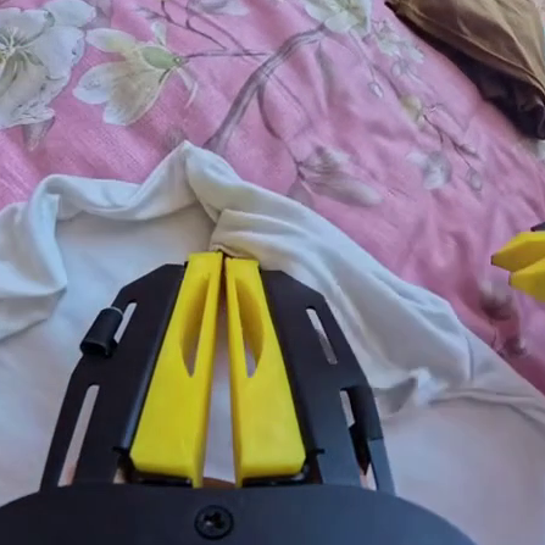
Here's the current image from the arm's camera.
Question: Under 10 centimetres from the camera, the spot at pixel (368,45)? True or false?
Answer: False

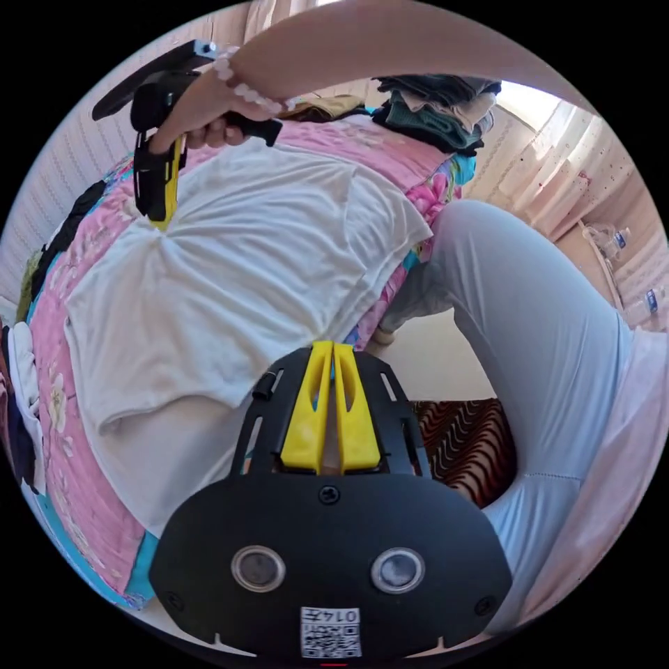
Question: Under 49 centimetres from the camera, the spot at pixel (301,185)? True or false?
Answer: True

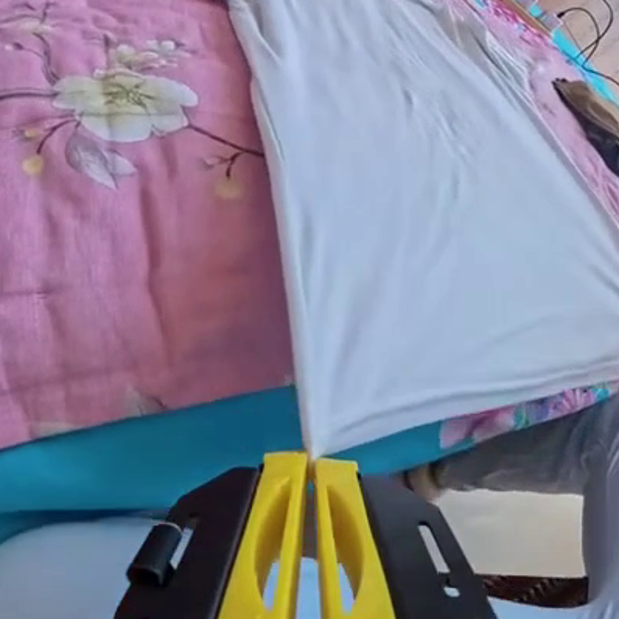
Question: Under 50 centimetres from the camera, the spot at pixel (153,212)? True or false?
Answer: True

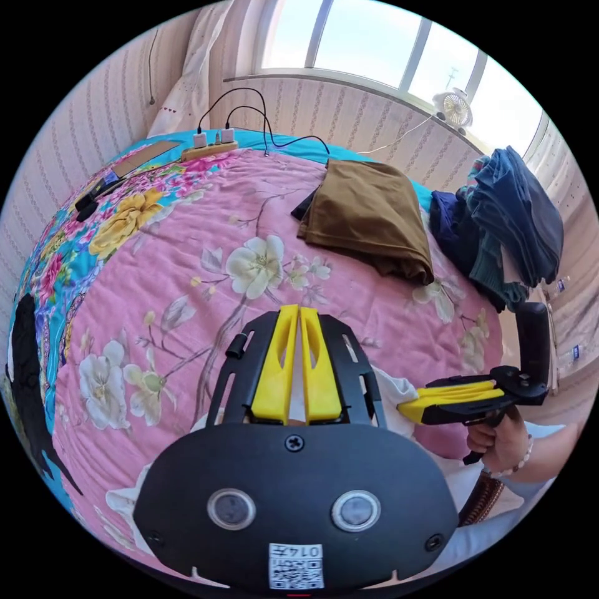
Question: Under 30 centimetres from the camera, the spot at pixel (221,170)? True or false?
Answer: False

